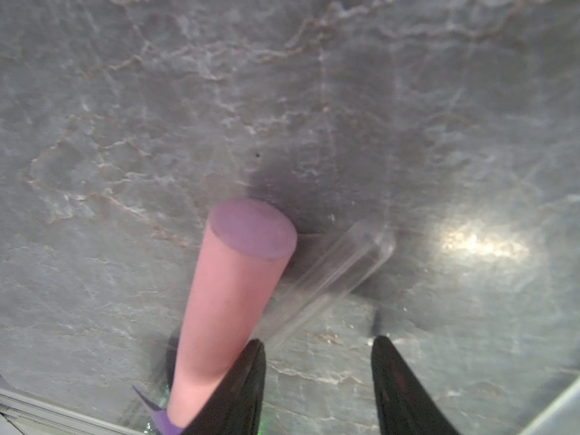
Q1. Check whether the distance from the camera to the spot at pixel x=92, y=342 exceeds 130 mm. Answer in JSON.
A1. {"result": true}

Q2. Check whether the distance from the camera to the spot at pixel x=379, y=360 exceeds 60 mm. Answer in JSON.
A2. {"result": true}

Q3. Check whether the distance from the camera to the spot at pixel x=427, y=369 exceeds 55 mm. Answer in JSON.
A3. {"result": true}

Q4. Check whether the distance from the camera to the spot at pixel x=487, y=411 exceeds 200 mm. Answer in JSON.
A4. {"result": false}

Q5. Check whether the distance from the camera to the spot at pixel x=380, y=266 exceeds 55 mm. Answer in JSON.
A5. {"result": true}

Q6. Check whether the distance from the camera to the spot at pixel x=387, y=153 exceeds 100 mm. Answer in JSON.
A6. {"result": false}

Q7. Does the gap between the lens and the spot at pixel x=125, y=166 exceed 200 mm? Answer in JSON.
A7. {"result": false}

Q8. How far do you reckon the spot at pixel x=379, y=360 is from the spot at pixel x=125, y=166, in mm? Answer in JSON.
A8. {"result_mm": 108}

